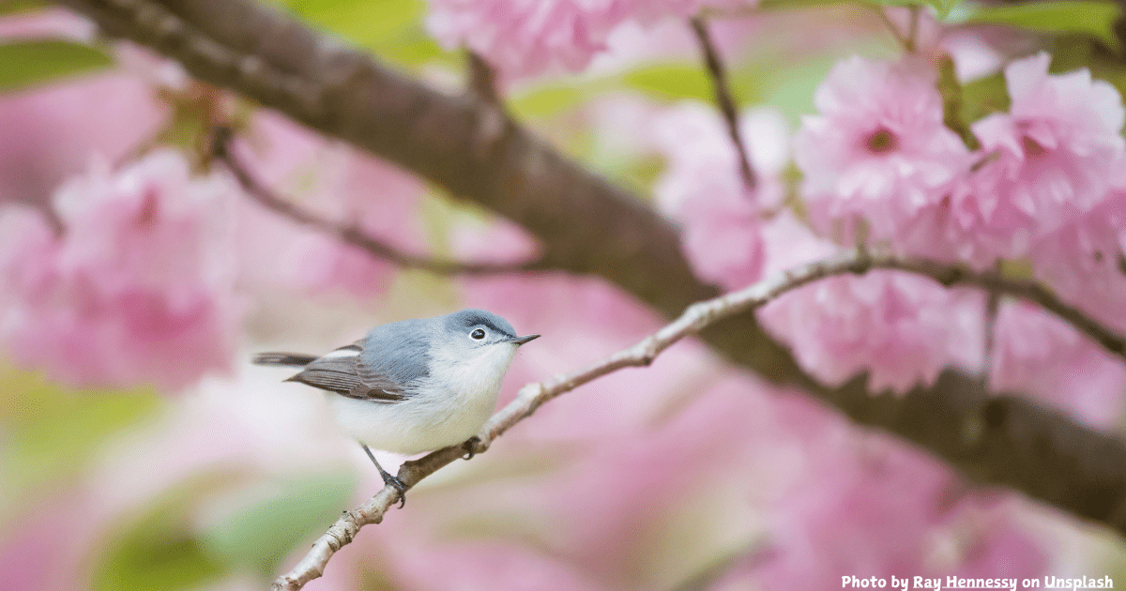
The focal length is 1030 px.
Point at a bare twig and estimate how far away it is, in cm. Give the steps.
Pixel: (347, 229)
Opposite edges: (214, 154), (539, 269)
Span in the image = √((539 − 214)² + (269 − 154)²) = 345 px
Actual span ≈ 15.6 cm
Distance = focal length × actual span ÷ span in the image = 1030 × 15.6 ÷ 345 = 46.6 cm
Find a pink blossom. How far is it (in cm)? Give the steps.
Pixel: (878, 327)
Opposite edges: (764, 323), (980, 332)
Span in the image = √((980 − 764)² + (332 − 323)²) = 216 px
Actual span ≈ 8.2 cm
Distance = focal length × actual span ÷ span in the image = 1030 × 8.2 ÷ 216 = 39.1 cm
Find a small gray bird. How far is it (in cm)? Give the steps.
Pixel: (413, 381)
Opposite edges: (255, 362), (537, 336)
Span in the image = √((537 − 255)² + (362 − 336)²) = 283 px
Actual span ≈ 8.6 cm
Distance = focal length × actual span ÷ span in the image = 1030 × 8.6 ÷ 283 = 31.3 cm
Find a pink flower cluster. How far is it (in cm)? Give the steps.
Pixel: (721, 188)
Opposite edges: (711, 109), (732, 287)
Span in the image = √((732 − 711)² + (287 − 109)²) = 179 px
Actual span ≈ 8.3 cm
Distance = focal length × actual span ÷ span in the image = 1030 × 8.3 ÷ 179 = 47.8 cm
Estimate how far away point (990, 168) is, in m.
0.336
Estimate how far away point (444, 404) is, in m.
0.302
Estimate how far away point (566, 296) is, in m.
0.653
